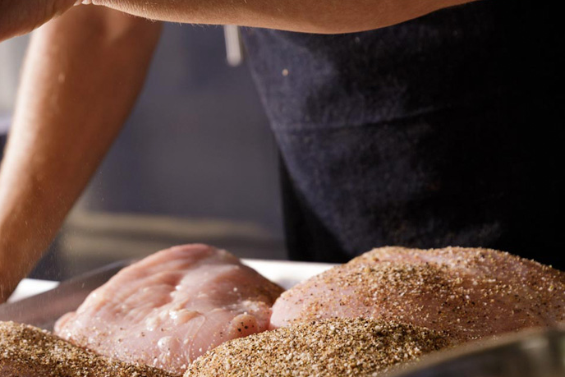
Prompt: From where this photo was taken, how far away is the raw poultry meat located at [172, 307]? A rough figure will do.
Response: 63 centimeters

